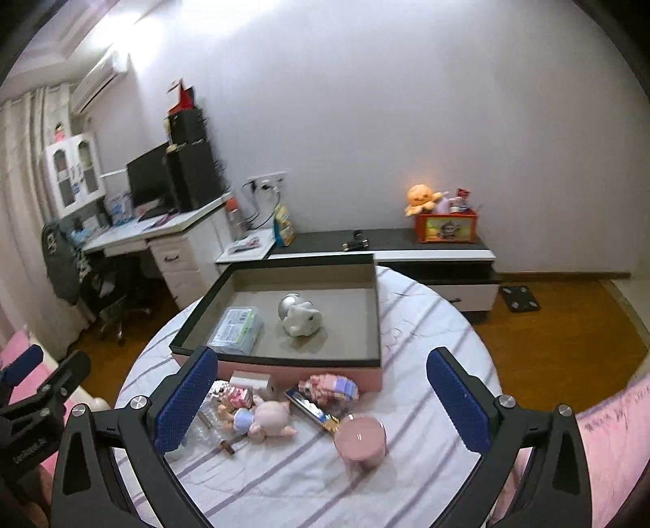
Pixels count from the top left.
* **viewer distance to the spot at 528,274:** 1.368 meters
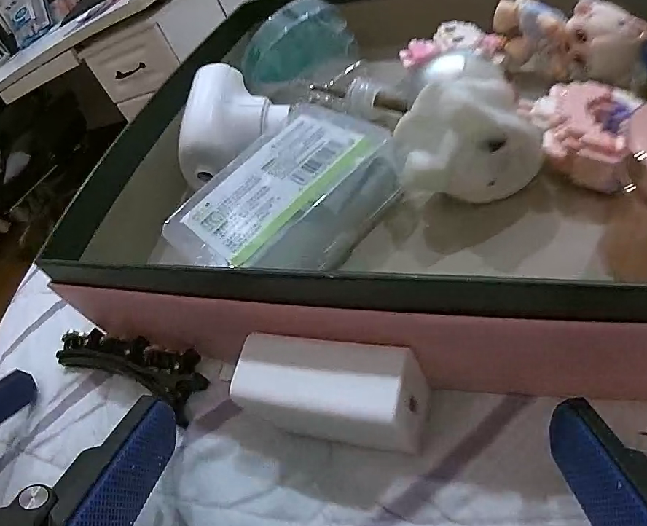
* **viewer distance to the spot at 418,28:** 0.261 meters
